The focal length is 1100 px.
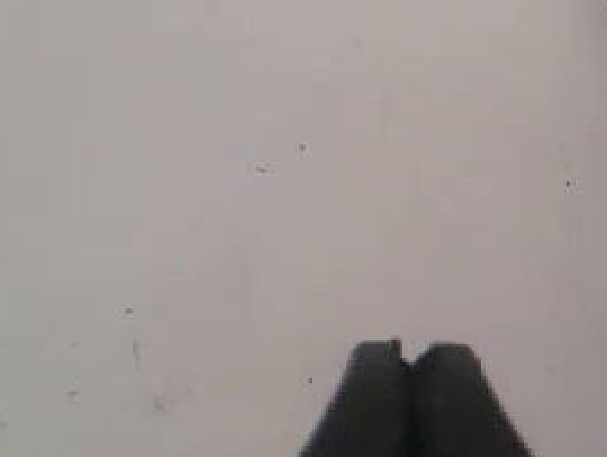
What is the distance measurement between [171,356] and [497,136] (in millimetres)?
123

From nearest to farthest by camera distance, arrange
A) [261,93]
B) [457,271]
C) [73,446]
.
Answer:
[73,446] → [457,271] → [261,93]

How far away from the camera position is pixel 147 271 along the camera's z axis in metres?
0.294

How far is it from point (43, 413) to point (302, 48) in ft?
0.496

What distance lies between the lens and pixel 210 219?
1.011 feet

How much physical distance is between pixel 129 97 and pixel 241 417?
0.121m

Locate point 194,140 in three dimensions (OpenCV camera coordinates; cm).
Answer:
(-3.2, -2.6, 32.9)

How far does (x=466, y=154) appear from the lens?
328 millimetres

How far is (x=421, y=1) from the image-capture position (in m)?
0.382

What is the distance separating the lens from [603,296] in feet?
0.958

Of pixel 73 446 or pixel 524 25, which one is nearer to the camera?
pixel 73 446

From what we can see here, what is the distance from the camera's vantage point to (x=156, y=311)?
0.286 metres

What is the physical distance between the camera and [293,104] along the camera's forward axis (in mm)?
342

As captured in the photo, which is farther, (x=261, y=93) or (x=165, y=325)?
(x=261, y=93)

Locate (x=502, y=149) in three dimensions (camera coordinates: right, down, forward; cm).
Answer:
(6.0, -2.4, 33.0)

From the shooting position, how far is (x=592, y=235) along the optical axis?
0.307 meters

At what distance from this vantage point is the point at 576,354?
0.913 ft

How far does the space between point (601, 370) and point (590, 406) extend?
1.2 cm

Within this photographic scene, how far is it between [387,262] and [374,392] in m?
0.196

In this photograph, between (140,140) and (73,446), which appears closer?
(73,446)

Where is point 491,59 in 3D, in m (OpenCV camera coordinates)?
(0.062, -0.056, 0.360)

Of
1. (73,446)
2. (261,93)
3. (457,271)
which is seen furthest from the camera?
(261,93)

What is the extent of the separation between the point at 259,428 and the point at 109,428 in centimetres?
3.4
